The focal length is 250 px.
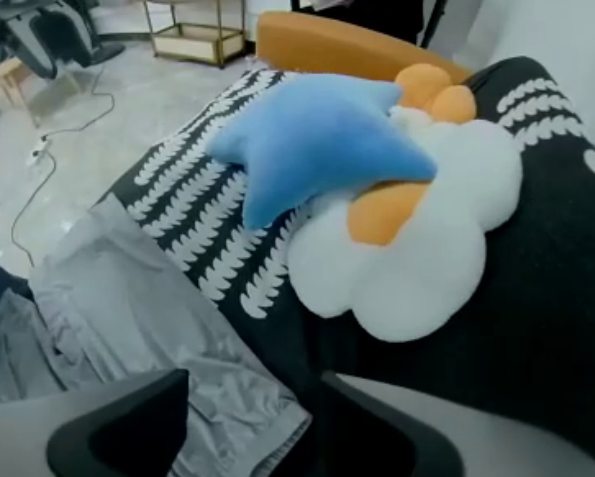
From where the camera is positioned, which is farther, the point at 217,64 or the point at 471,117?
the point at 217,64

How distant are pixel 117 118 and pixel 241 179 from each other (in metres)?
1.264

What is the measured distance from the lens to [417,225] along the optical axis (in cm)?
26.1

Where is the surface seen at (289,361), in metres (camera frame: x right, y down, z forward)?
(-0.008, 0.161, 0.302)

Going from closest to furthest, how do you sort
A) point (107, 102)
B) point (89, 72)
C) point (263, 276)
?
point (263, 276)
point (107, 102)
point (89, 72)

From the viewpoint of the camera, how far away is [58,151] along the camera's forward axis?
0.940 metres

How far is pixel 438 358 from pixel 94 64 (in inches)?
108.50

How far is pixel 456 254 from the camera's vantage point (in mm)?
213

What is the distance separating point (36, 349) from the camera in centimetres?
23.1

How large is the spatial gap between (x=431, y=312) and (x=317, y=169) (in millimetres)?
216

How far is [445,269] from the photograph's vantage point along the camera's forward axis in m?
0.215

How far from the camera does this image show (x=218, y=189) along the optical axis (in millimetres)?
418

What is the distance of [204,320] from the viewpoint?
31.7 cm

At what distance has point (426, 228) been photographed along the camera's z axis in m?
0.248

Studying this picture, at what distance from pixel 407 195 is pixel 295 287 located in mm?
187

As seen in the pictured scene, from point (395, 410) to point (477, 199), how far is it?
23.2cm

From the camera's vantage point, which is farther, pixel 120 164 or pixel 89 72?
pixel 89 72

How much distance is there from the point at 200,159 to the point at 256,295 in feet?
0.977

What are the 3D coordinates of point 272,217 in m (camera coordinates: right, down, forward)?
(-0.032, -0.028, 0.322)

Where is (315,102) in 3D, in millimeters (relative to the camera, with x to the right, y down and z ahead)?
(28, -183, 315)

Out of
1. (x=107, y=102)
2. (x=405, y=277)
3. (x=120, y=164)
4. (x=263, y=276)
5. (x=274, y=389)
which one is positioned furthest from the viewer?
(x=107, y=102)

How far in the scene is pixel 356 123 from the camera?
0.306m

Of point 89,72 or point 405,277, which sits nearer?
point 405,277
